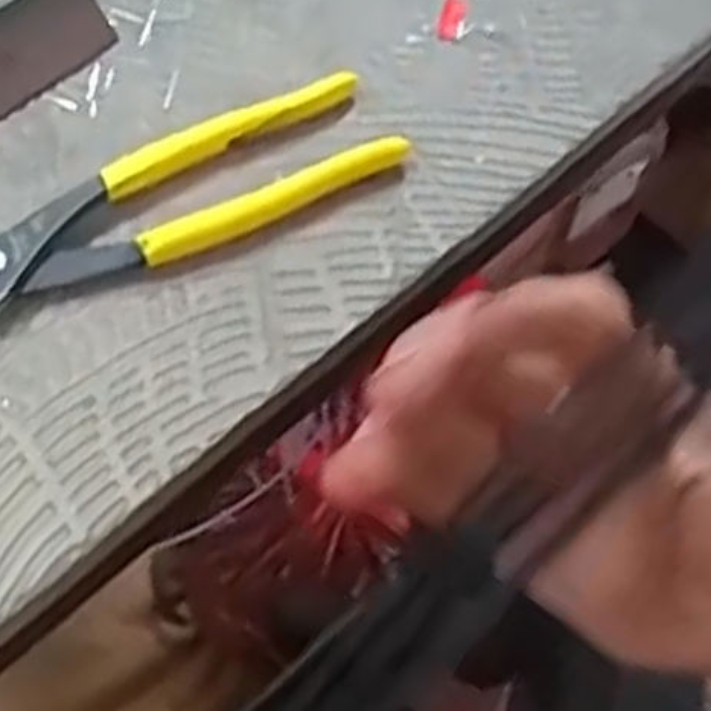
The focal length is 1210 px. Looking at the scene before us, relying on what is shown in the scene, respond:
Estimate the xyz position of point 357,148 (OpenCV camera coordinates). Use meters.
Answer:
(0.001, -0.076, 0.441)

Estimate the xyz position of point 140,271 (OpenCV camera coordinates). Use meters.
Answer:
(-0.075, -0.029, 0.418)

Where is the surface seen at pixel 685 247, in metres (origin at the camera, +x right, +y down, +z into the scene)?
(0.375, -0.125, 1.396)

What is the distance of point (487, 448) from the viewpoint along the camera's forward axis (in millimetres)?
294

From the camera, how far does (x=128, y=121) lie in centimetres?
45.7

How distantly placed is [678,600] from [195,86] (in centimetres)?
26.6

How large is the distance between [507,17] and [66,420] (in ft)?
0.81

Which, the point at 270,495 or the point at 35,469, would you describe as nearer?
the point at 35,469

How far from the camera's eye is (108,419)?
0.39 meters

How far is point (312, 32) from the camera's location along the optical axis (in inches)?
19.03

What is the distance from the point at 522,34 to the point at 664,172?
877mm

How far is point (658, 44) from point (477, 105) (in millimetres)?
83

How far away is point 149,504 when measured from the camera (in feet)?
1.24

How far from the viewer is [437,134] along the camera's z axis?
0.46m

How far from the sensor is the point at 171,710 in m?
1.07

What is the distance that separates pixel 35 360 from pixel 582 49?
0.25 m

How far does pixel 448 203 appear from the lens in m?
0.44

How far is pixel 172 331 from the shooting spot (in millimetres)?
407

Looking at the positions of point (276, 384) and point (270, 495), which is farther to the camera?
point (270, 495)
